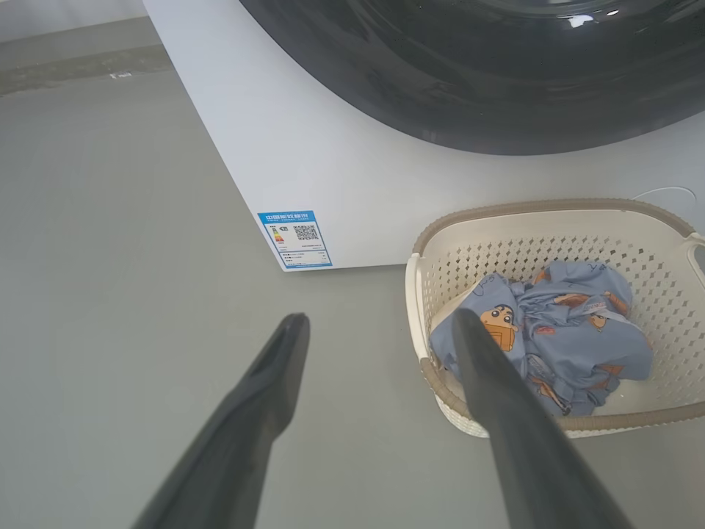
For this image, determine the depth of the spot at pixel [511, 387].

2.8 in

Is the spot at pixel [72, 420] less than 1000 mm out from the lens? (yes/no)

Yes

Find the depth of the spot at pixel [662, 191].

13.9 in

